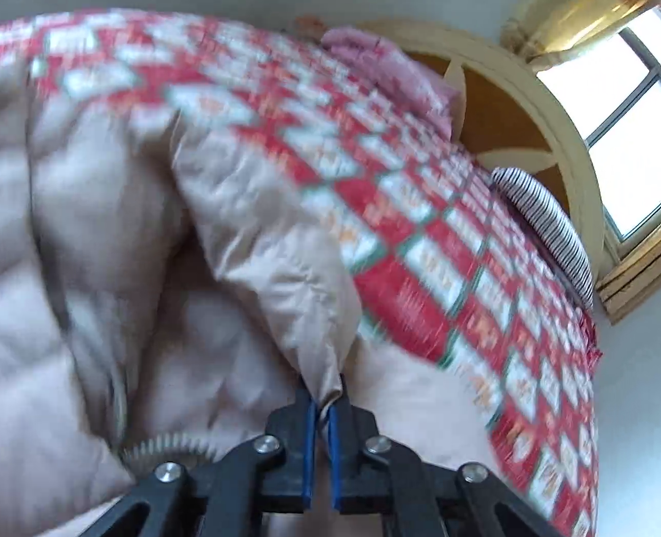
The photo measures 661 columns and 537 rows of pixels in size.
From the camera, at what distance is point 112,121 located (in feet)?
0.393

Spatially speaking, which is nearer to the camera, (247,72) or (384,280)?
(384,280)

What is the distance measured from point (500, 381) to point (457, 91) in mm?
1371

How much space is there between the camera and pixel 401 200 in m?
0.402

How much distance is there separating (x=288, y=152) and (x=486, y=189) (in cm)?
86.5

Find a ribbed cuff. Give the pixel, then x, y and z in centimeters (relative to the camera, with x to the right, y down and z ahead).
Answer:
(164, 448), at (-6.2, 6.5, 9.1)

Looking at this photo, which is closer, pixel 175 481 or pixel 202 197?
pixel 175 481

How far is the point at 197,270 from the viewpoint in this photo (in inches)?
5.61

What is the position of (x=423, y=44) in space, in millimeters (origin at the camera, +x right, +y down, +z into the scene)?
(460, -1109, 1203)

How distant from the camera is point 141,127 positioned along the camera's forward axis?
122 millimetres

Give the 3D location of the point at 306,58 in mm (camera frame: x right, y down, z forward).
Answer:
(-60, -597, 742)

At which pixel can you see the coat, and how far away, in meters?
(257,242), 0.122 meters

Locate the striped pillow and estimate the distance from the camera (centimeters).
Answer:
(544, 221), 94.0 centimeters

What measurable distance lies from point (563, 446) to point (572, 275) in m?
0.845

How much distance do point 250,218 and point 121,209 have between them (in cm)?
5.7

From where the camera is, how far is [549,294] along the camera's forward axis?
716mm

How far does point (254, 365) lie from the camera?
0.128 metres

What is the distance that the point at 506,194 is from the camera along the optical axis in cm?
98.2

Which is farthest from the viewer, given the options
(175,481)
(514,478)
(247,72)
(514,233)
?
(514,233)

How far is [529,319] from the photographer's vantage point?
1.519 ft
